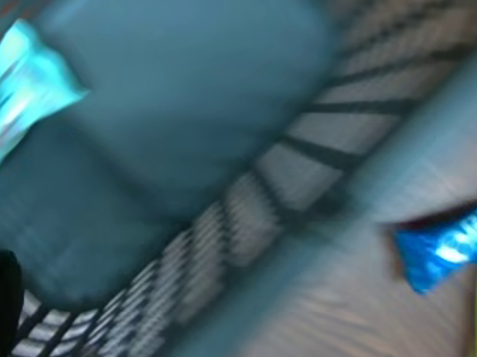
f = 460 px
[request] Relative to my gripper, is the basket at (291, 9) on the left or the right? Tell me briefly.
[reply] Easy: right.
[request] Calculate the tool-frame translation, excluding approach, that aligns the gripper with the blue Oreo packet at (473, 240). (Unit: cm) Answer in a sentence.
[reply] It's 19.3cm right and 20.8cm down in the gripper's frame.
